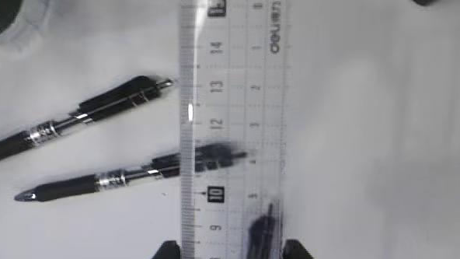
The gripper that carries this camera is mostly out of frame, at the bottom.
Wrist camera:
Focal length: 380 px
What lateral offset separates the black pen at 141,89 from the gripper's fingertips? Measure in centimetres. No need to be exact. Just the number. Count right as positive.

-5

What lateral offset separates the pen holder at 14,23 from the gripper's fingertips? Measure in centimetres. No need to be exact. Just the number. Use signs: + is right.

-11

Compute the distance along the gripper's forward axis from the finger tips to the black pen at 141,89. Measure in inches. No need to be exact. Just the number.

5

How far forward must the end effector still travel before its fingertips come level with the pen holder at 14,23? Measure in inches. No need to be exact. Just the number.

5

